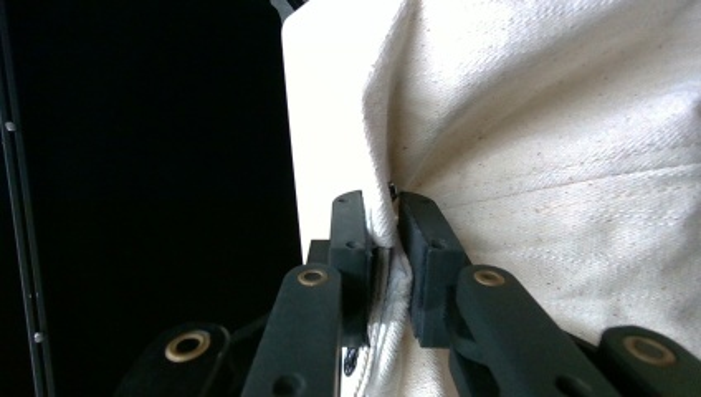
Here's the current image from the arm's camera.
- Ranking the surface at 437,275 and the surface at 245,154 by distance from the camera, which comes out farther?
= surface at 245,154
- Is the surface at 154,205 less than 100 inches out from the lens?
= Yep.
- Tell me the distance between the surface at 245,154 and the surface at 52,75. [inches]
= 20.0
